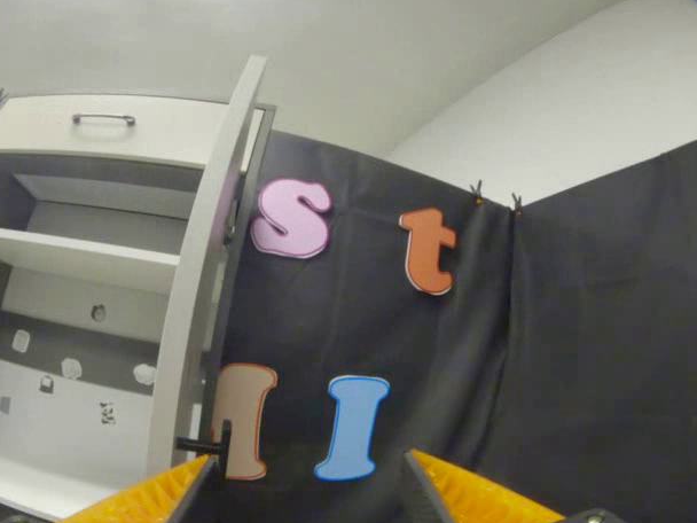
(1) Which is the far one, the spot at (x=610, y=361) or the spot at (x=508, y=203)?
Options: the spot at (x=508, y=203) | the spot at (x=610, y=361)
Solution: the spot at (x=508, y=203)
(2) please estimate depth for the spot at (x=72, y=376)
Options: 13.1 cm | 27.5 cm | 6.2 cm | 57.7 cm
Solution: 57.7 cm
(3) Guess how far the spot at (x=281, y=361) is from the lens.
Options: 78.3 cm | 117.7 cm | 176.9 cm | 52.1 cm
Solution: 78.3 cm
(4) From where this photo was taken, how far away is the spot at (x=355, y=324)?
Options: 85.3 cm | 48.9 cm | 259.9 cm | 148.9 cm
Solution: 85.3 cm
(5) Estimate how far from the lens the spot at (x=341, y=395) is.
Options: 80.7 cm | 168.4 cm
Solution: 80.7 cm
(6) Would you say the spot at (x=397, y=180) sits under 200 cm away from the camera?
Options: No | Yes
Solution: Yes
